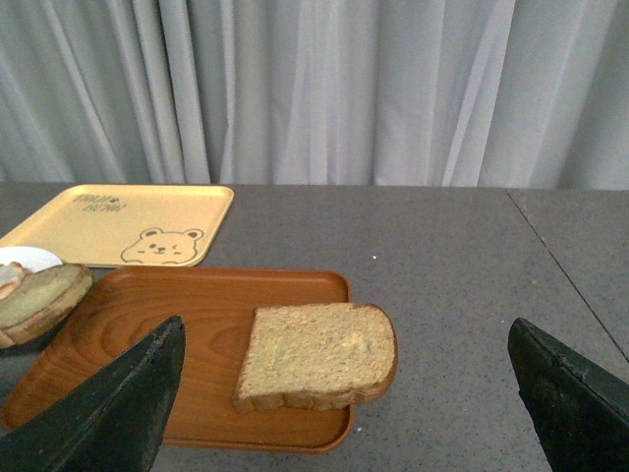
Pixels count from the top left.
Operator: how far away is point (315, 250) from the camera in this shot
Robot: 54.8 centimetres
Operator: how far is point (284, 99) from point (191, 44) in real life
Robot: 16.2 centimetres
Operator: Along the optical axis, what's the offset from point (89, 416) to point (289, 18)?
Robot: 48.6 centimetres
Operator: Point (177, 292) or point (191, 44): which one is farther away from the camera?
Robot: point (191, 44)
